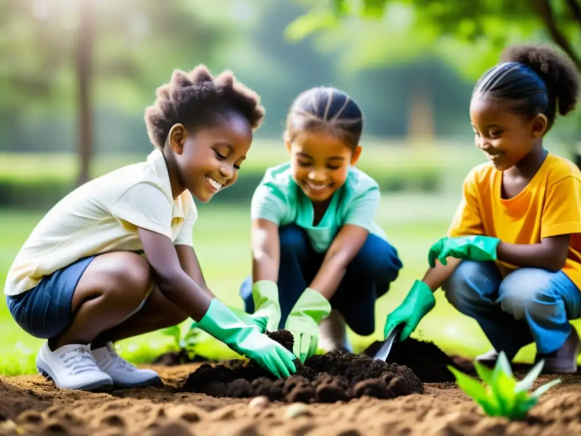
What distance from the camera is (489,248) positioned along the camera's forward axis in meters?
2.53

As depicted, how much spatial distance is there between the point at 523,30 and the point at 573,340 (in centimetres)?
315

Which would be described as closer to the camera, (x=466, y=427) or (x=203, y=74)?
(x=466, y=427)

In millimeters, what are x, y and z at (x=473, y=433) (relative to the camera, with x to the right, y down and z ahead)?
(380, 448, 1432)

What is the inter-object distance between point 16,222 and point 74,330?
10.5m

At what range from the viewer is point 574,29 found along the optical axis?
5.21 metres

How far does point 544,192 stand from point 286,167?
3.46 ft

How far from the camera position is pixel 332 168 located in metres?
2.64

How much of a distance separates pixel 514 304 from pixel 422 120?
26749mm

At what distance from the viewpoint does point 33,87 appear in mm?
16047

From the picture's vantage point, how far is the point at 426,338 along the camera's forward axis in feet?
12.0

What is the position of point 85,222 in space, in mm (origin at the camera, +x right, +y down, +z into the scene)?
(-688, 16, 2318)

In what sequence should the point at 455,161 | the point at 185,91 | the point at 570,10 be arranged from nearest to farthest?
the point at 185,91
the point at 570,10
the point at 455,161

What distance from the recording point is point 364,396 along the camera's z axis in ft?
6.11

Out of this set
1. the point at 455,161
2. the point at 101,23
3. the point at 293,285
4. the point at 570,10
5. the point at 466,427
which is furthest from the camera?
the point at 455,161

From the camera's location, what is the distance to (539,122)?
8.36 feet

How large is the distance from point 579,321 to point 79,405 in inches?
133

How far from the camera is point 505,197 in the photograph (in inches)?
108

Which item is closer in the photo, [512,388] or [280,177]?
[512,388]

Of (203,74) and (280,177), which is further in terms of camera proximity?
(280,177)

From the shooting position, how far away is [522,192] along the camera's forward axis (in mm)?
2641

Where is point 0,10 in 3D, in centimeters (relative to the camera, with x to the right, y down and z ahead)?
(-561, -402, 1334)

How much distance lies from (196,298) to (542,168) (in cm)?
141
